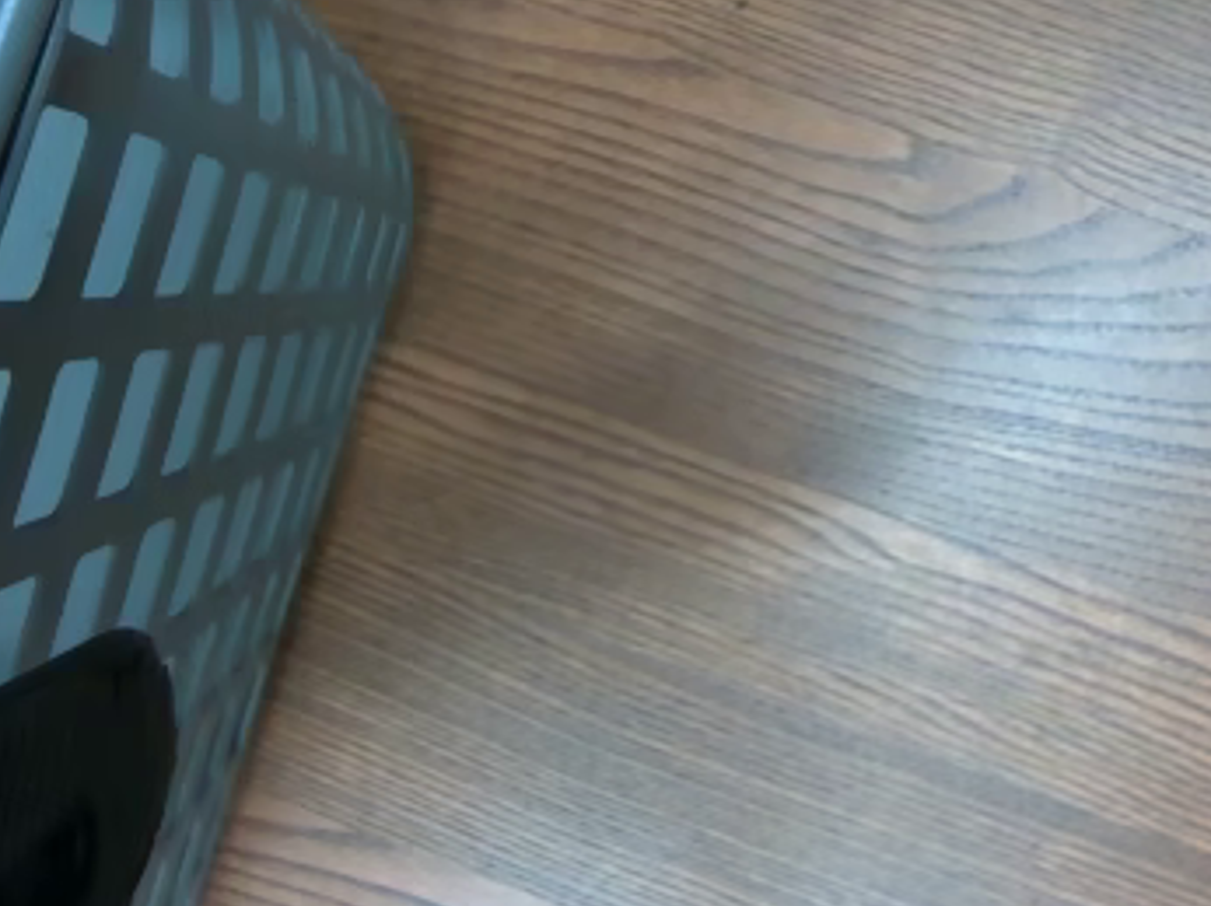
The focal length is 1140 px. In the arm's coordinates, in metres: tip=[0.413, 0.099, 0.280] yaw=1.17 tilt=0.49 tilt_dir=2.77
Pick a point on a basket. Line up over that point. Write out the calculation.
Basket: pixel (50, 257)
Going straight down, the gripper lands at: (765, 430)
Error right in the image ≈ -0.102 m
Error up in the image ≈ 0.041 m
Image right, in the arm's axes = (cos(yaw), sin(yaw)) = (cos(1.17), sin(1.17)) = (0.390, 0.921)
Image up, in the arm's axes = (-sin(yaw), cos(yaw)) = (-0.921, 0.390)
Move = error right × image right + error up × image up = -0.102 × (0.390, 0.921) + 0.041 × (-0.921, 0.390) = (-0.078, -0.078) m
Target = tip + move = (0.413, 0.099) + (-0.078, -0.078) = (0.335, 0.021) m
Length of the move = √((-0.078)² + (-0.078)²) = 0.110 m
Lined up before moving (within 0.02 m)? 0.110 ≥ 0.02, so no
